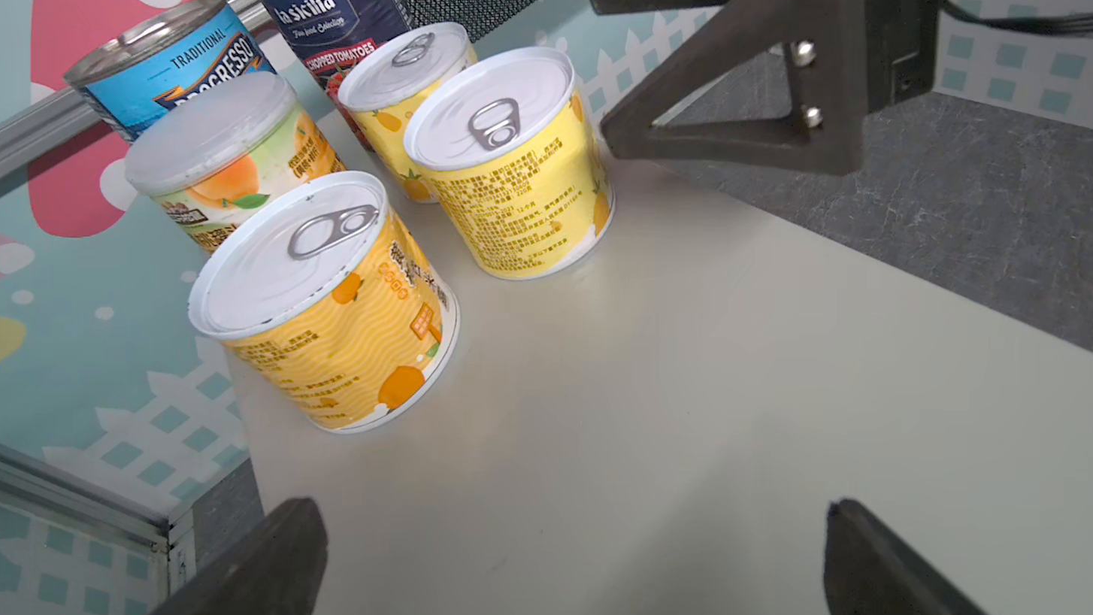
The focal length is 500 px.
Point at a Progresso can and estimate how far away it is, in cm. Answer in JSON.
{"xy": [185, 49], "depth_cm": 24.7}
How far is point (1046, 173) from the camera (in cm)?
58.0
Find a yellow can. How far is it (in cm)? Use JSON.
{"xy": [501, 140], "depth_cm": 18.7}
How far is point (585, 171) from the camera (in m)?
0.209
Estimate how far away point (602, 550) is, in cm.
14.1
